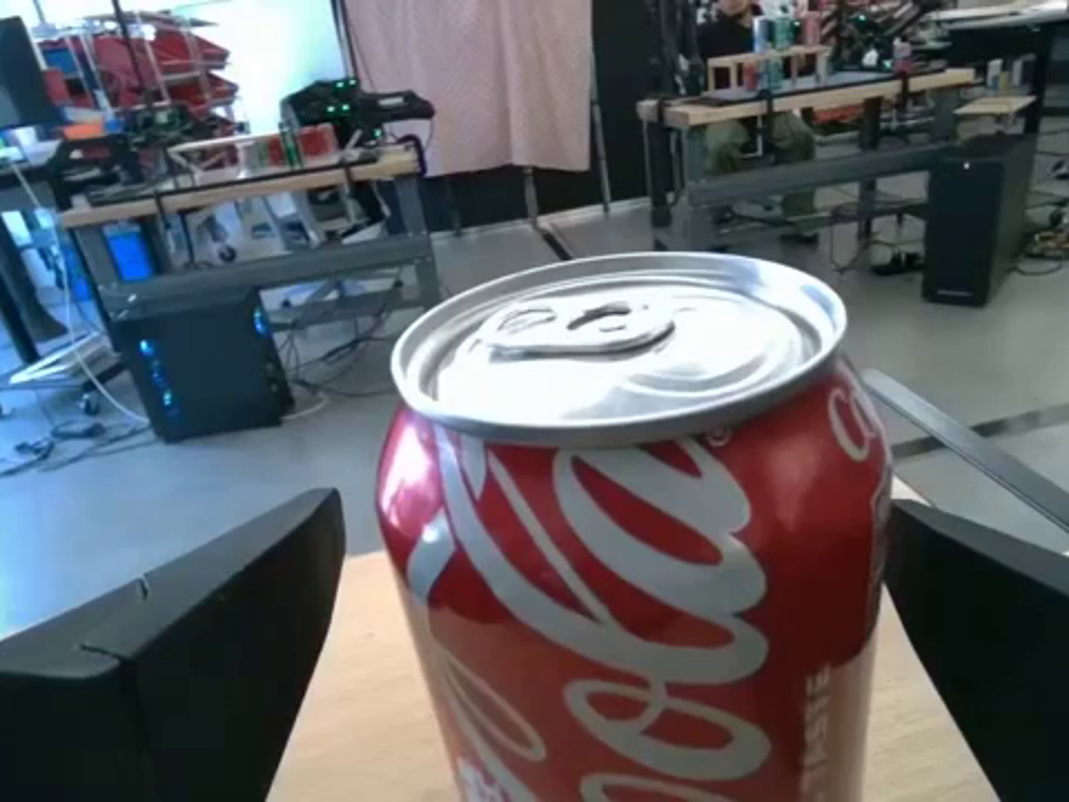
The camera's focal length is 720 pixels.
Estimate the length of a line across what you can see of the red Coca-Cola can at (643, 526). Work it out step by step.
True span ≈ 5.5 cm
Endpoints: (379, 526), (885, 526)
Span in the image = 885 − 379 = 506 px
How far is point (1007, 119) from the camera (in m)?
2.965
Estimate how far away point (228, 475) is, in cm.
237.1
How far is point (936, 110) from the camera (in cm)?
303.5
